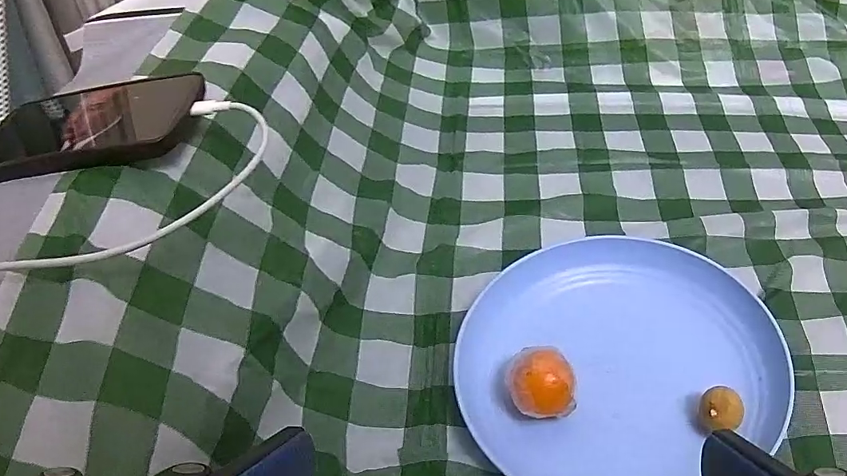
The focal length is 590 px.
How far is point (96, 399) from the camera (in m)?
0.187
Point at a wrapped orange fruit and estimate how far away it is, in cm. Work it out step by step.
Position in the image: (543, 382)
Edge pixels: (540, 347), (540, 418)
Size in pixels = 418 - 347 = 71 px
Real size: about 3.9 cm
Depth = focal length * real size / size in pixels = 590 * 3.9 / 71 = 32.4 cm
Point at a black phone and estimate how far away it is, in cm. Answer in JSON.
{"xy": [88, 136], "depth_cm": 26.3}
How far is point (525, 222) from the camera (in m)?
0.442
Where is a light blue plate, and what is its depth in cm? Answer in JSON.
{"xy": [627, 316], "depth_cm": 37.6}
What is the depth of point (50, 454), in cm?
16.7
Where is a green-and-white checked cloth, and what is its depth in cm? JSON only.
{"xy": [611, 37], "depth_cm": 57.6}
